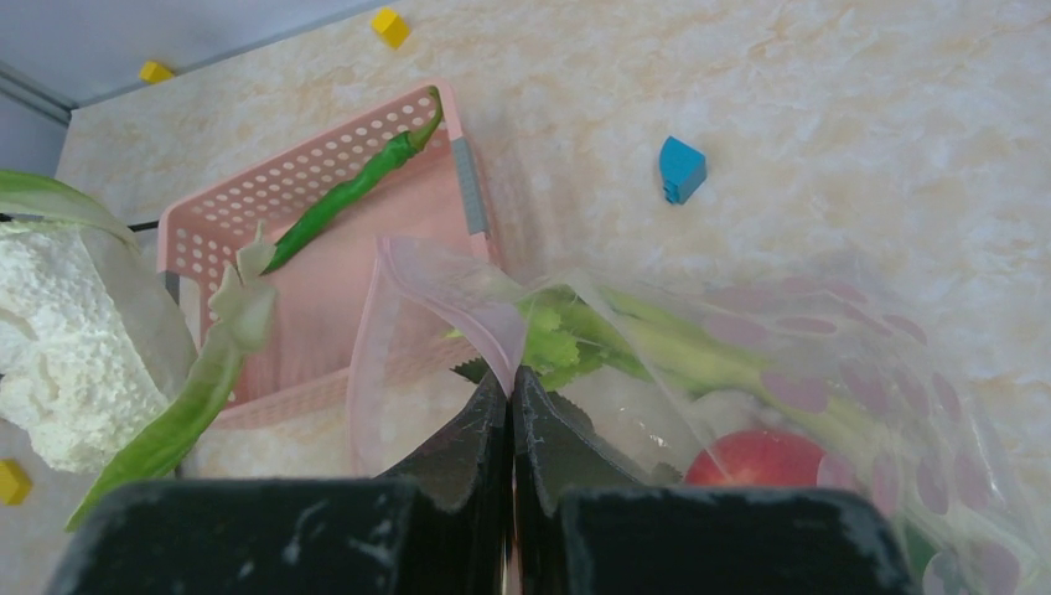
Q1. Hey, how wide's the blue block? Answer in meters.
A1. 0.033m

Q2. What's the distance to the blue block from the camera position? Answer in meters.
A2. 0.379m

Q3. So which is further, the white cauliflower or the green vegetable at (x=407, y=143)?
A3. the green vegetable

